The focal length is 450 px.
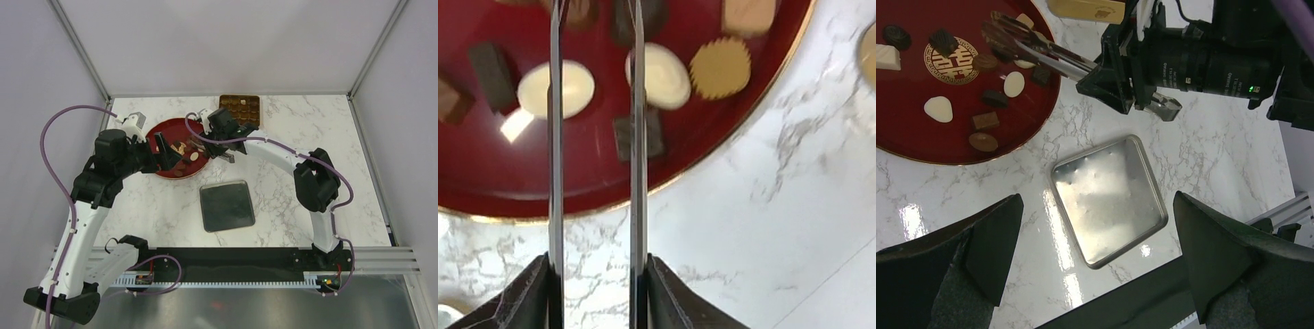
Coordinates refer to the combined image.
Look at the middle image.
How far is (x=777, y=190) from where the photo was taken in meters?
0.253

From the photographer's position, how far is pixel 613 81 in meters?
0.244

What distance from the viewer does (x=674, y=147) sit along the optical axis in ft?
0.799

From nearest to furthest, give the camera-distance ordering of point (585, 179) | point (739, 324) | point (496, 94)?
point (739, 324) < point (496, 94) < point (585, 179)

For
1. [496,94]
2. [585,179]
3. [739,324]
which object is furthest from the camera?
[585,179]

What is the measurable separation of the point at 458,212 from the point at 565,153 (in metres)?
0.065

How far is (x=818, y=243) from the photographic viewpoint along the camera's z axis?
0.255m

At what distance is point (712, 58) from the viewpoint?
0.228 metres

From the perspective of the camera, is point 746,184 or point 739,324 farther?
point 746,184

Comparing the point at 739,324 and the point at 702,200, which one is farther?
the point at 702,200

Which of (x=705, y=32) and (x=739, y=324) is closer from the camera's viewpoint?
(x=739, y=324)

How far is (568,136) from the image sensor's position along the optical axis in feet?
0.796

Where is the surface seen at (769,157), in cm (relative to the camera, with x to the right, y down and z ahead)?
(6.1, -0.3, 25.3)

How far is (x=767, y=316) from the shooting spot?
25.5 cm

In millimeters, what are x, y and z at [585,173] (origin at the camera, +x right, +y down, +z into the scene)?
(-40, 5, 243)

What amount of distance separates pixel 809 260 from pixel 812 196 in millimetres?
36

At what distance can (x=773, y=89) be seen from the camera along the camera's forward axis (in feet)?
0.828

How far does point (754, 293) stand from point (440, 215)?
7.33 inches

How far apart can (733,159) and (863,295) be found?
0.348 feet

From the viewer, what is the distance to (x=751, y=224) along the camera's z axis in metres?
0.253

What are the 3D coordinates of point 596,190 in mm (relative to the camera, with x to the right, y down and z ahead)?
(-33, 14, 239)

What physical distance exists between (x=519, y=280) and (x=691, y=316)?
5.0 centimetres

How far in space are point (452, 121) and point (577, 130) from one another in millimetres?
68
